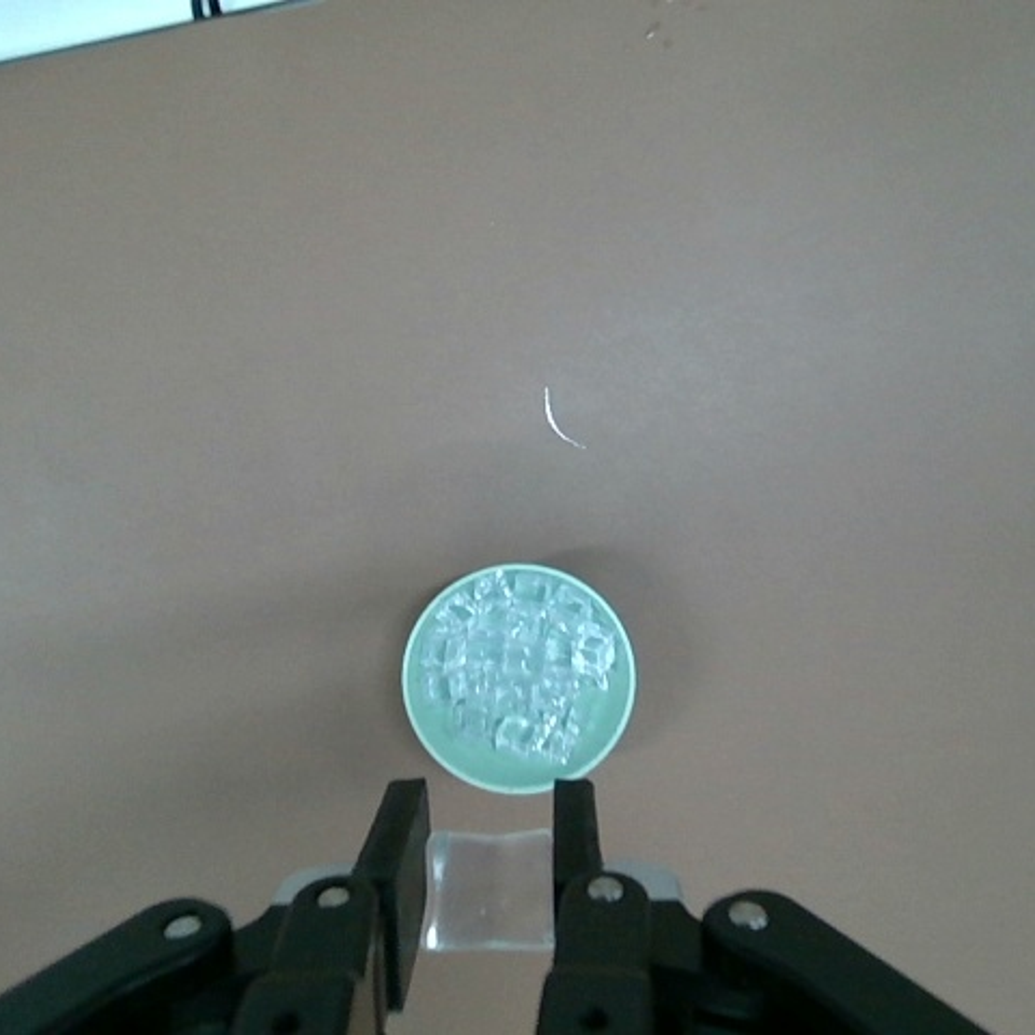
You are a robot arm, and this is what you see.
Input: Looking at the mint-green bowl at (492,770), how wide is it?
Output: roughly 0.134 metres
